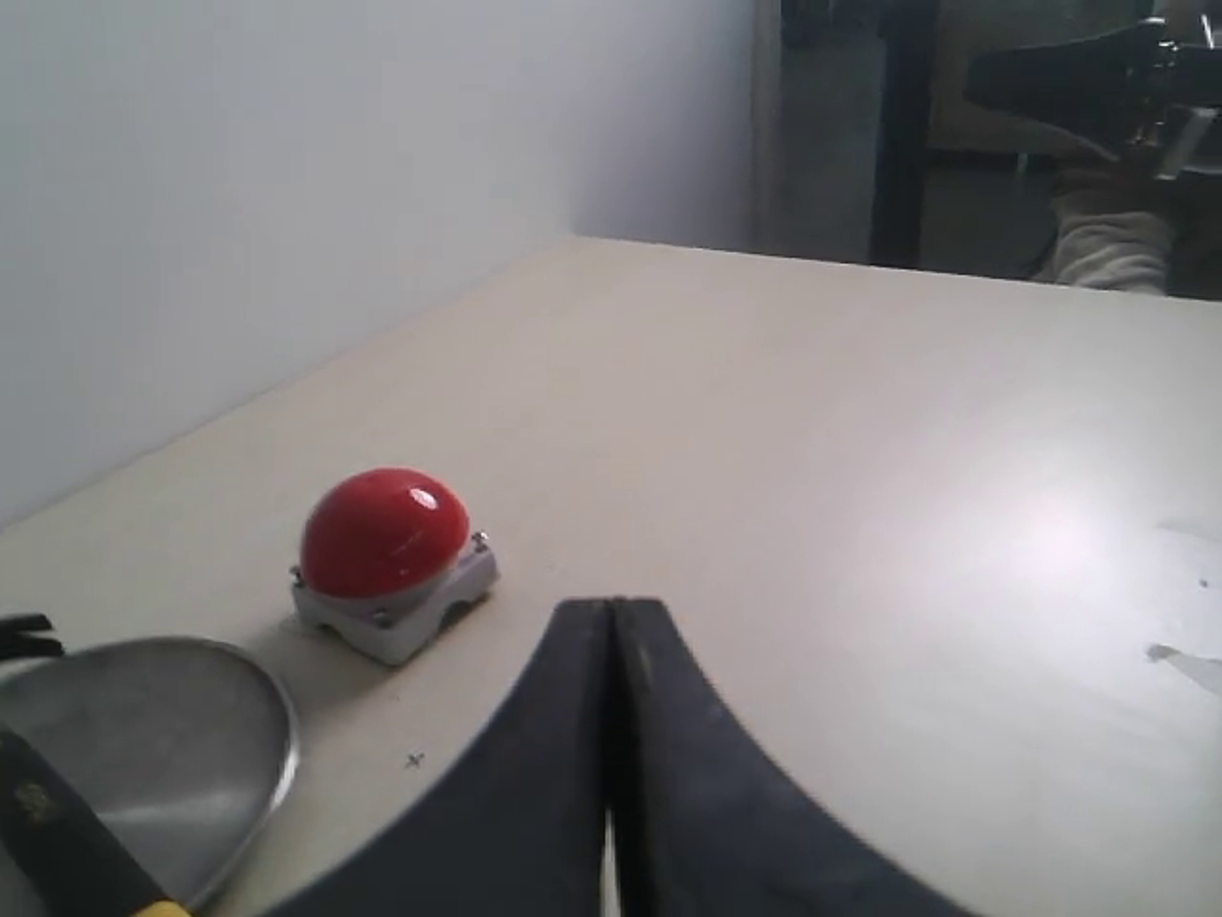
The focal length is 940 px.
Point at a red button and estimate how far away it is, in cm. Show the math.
Location: (392, 526)
Endpoints: (304, 533), (468, 533)
Span in pixels = 468 - 304 = 164 px
True span ≈ 8.7 cm
Depth = focal length * true span / span in pixels = 940 * 8.7 / 164 = 49.9 cm
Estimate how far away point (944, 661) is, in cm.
45.9
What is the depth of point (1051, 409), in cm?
67.9
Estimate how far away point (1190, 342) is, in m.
0.760
